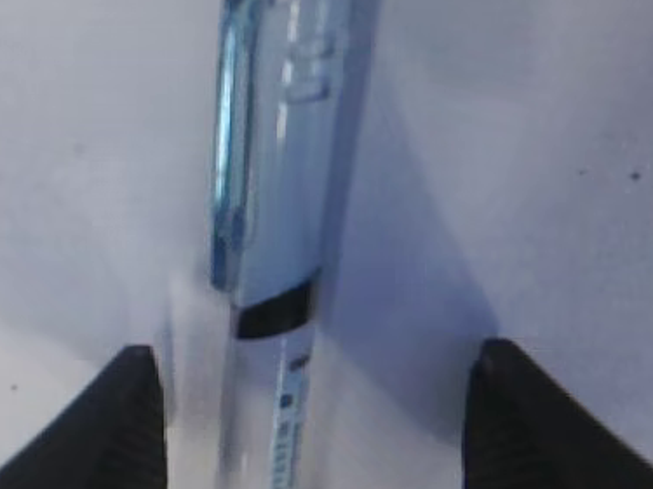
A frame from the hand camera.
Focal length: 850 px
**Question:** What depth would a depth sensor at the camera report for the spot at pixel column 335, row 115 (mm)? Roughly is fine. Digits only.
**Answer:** 106

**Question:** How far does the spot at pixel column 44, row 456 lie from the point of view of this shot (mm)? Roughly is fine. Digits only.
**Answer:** 88

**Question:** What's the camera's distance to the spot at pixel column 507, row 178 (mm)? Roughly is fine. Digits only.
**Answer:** 111

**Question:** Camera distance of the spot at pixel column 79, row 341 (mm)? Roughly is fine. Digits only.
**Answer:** 127

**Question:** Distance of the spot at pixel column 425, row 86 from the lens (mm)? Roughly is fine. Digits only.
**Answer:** 108

